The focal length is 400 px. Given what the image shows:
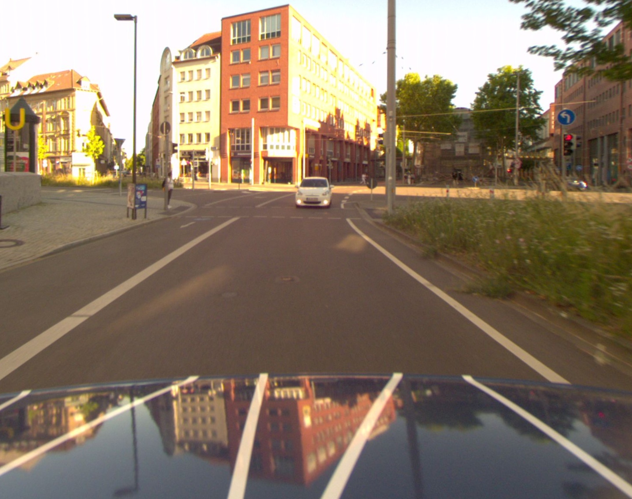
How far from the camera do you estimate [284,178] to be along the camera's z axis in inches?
2265

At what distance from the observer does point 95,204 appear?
735 inches

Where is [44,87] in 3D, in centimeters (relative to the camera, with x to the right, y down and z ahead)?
(-4798, -2799, 6063)

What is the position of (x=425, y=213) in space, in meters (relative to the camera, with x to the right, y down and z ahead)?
(2.55, -0.91, 9.88)

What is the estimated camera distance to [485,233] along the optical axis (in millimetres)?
7302

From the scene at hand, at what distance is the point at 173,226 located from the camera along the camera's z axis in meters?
13.2

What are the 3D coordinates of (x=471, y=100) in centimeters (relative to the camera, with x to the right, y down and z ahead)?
(2405, -2351, 6276)

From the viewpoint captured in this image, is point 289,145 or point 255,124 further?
point 289,145

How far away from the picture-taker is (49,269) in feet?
23.3

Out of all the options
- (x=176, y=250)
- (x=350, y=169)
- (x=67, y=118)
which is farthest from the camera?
(x=350, y=169)

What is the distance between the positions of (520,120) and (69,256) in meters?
60.6

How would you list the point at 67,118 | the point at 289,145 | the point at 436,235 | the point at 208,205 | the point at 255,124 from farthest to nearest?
the point at 67,118, the point at 289,145, the point at 255,124, the point at 208,205, the point at 436,235

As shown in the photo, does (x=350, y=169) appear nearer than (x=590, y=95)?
No

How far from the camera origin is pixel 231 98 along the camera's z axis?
160 ft

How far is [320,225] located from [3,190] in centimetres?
1057

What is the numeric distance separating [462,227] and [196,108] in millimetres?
50392

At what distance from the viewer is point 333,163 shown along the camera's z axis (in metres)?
60.6

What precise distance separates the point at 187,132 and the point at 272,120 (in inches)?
526

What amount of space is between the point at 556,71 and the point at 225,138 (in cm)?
4863

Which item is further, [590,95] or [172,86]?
[590,95]

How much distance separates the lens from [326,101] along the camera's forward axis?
59.1 meters

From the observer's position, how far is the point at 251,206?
2022cm

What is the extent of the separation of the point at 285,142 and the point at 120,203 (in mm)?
32623
